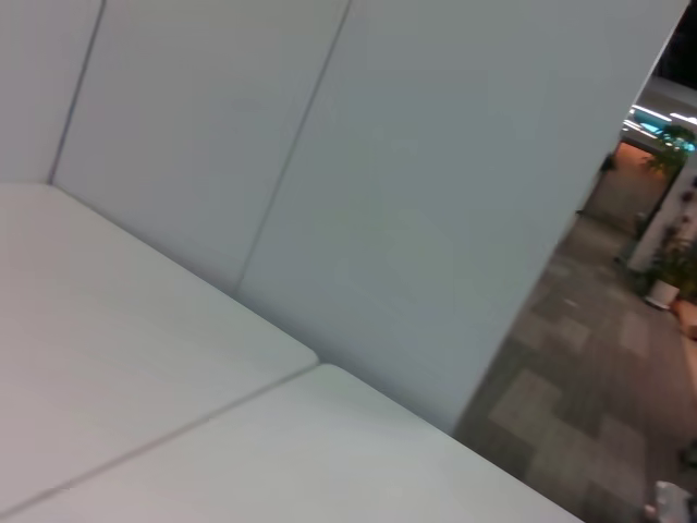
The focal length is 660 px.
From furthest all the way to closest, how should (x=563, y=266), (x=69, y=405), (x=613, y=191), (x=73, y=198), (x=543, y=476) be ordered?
(x=613, y=191)
(x=563, y=266)
(x=543, y=476)
(x=73, y=198)
(x=69, y=405)

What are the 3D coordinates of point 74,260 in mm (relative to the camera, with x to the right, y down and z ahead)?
(-355, -5, 893)

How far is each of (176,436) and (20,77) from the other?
24.21 inches

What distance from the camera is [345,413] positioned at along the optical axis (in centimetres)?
80.2

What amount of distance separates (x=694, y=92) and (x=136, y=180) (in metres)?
6.419

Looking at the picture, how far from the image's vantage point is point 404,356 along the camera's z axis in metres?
0.914

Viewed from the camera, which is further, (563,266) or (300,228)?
(563,266)

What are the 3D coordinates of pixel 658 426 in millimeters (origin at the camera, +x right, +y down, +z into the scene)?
(1570, 801, 3314)

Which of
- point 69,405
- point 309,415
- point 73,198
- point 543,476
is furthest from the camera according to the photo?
point 543,476

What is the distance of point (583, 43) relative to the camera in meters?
0.767

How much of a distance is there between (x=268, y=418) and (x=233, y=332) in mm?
187

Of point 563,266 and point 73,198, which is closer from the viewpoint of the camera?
point 73,198

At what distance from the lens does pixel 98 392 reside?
64.5 centimetres

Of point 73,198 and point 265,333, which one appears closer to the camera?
point 265,333

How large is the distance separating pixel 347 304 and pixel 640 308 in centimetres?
549.4

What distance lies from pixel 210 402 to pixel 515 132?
0.478 meters

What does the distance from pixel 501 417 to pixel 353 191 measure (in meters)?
2.016

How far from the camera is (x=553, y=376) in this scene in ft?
11.061

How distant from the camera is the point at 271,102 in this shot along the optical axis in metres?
0.932

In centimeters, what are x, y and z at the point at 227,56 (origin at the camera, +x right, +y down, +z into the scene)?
(-16.1, -29.6, 94.7)

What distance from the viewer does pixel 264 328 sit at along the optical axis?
93.2 centimetres

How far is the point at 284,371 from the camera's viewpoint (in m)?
0.839

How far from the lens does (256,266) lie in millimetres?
986
